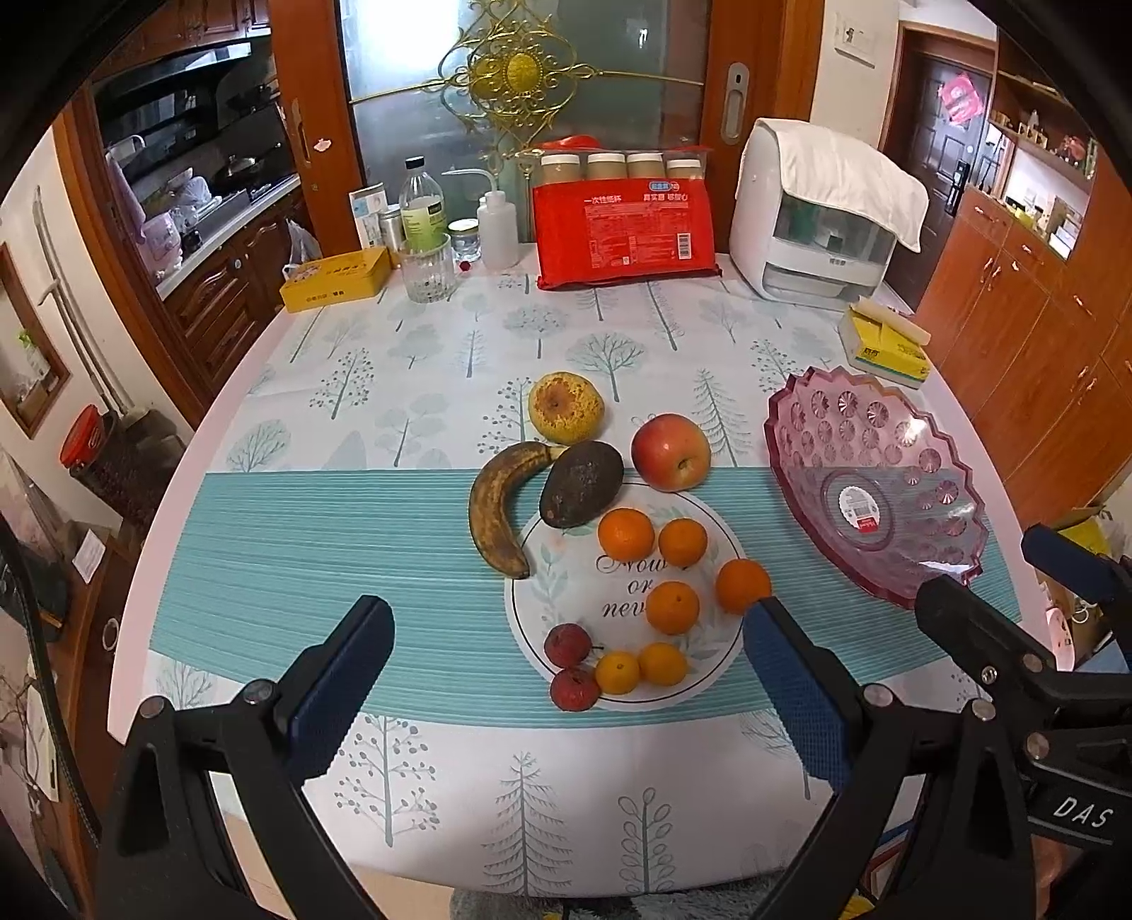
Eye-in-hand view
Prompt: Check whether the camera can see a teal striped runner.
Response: Yes

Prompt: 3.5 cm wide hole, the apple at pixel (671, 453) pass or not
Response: No

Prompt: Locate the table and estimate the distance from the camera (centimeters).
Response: (396, 396), 46.9 cm

